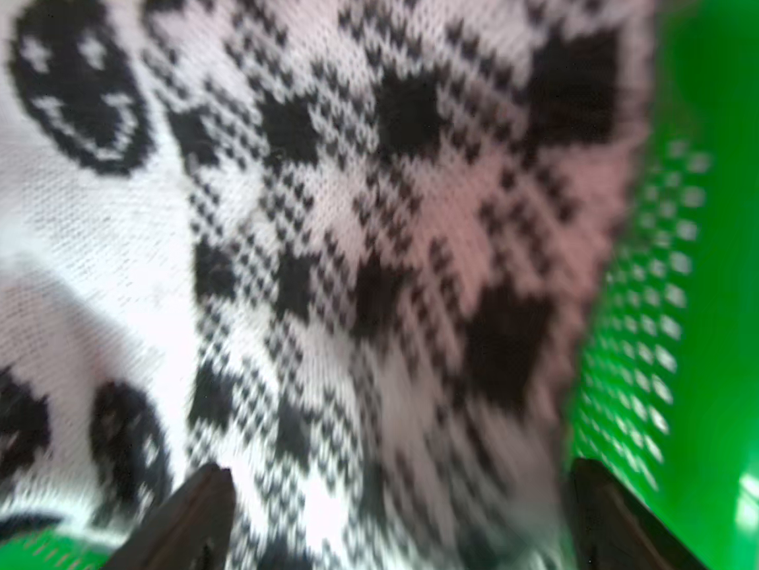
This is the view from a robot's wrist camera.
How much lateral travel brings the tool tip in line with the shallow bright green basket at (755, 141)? 3.0 inches right
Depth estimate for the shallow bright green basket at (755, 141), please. about 3.7 inches
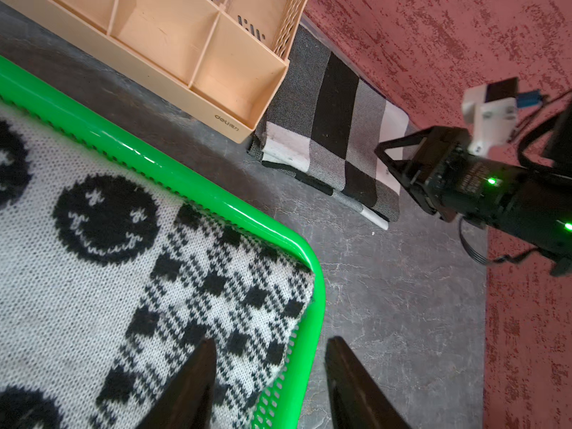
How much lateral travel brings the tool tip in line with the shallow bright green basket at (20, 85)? 6.4 inches left
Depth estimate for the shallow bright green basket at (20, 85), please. about 6.1 inches
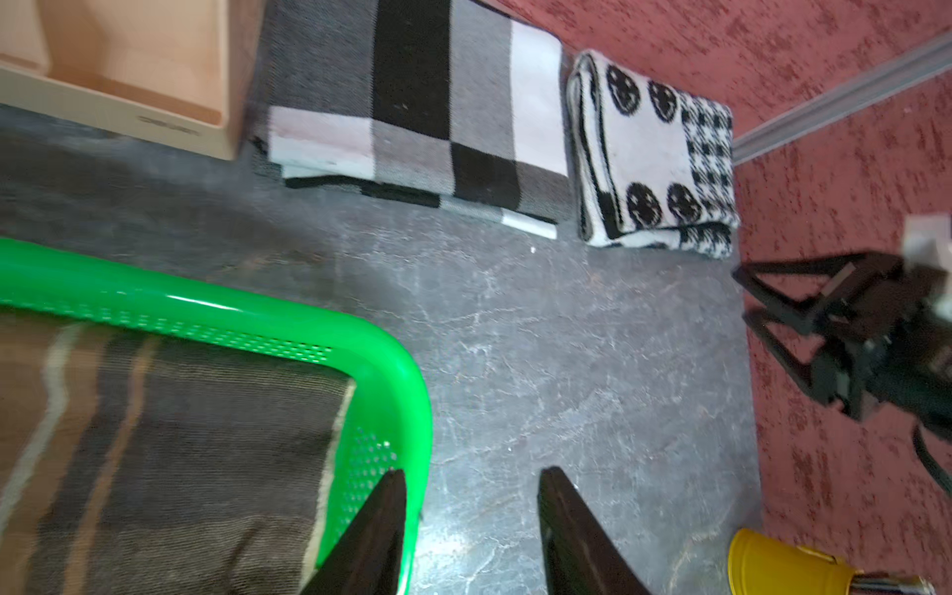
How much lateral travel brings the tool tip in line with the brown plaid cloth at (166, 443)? 7.0 inches left
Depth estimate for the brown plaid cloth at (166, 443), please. about 7.6 inches
